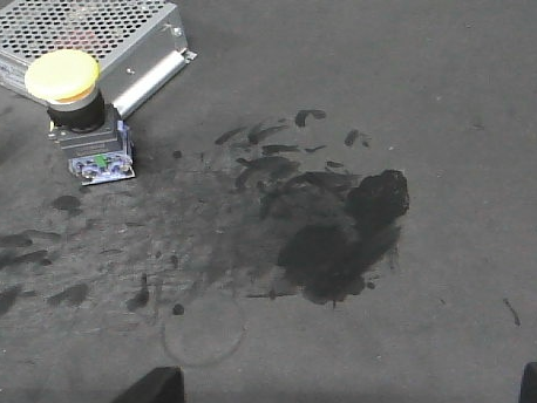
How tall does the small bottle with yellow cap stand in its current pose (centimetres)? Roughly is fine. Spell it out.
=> eight centimetres
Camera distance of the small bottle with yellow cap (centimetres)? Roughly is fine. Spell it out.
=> thirty-five centimetres
